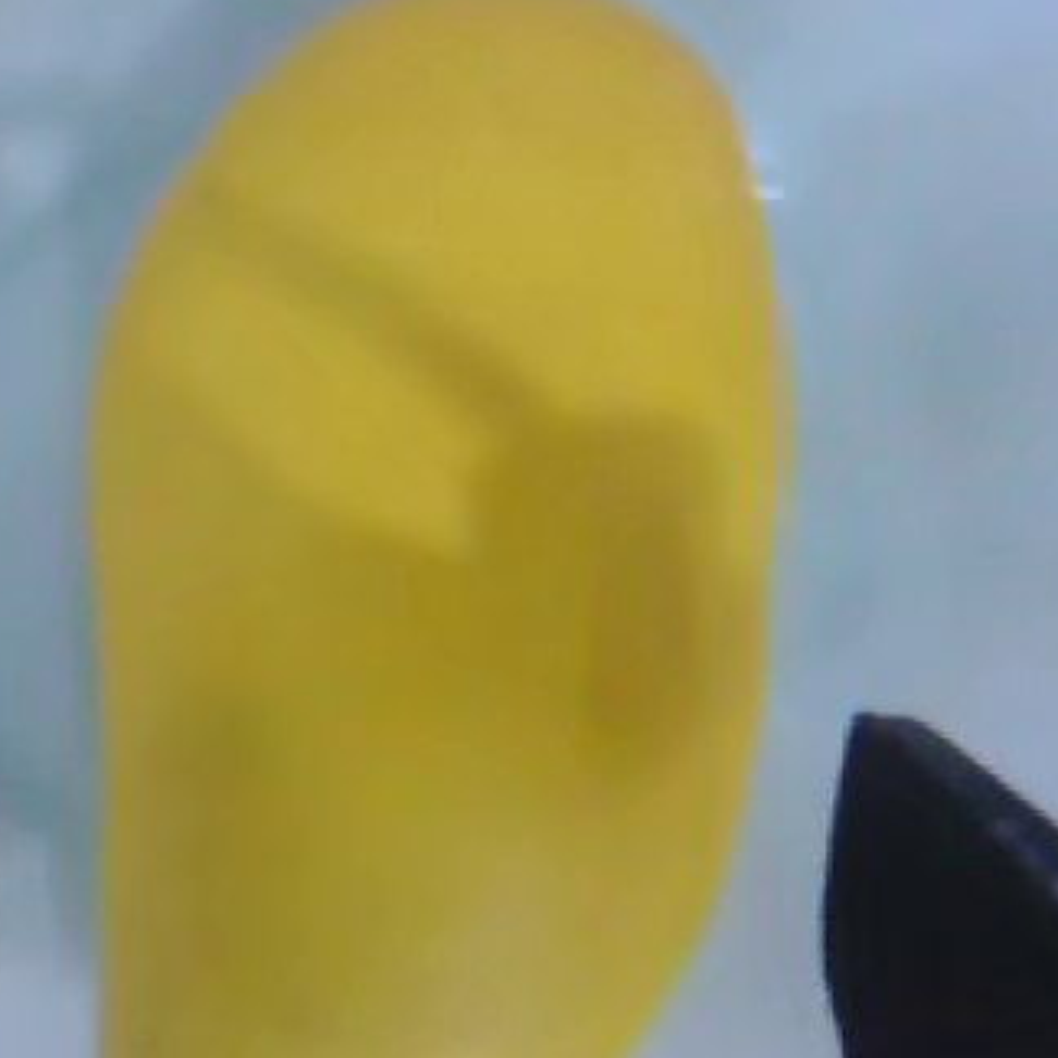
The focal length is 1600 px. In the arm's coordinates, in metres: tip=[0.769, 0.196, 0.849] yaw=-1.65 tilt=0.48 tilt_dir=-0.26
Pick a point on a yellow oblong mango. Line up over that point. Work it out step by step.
Yellow oblong mango: pixel (429, 595)
Spot straight below the gripper: (380, 800)
Error right in the image ≈ 0.004 m
Error up in the image ≈ 0.017 m
Image right, in the arm's axes = (cos(yaw), sin(yaw)) = (cos(-1.65), sin(-1.65)) = (-0.079, -0.997)
Image up, in the arm's axes = (-sin(yaw), cos(yaw)) = (0.997, -0.079)
Move = error right × image right + error up × image up = 0.004 × (-0.079, -0.997) + 0.017 × (0.997, -0.079) = (0.017, -0.005) m
Goal = tip + move = (0.769, 0.196) + (0.017, -0.005) = (0.786, 0.191) m
Length of the move = √(0.017² + (-0.005)²) = 0.018 m
Already lined up (within 0.02 m)? 0.018 < 0.02, so yes
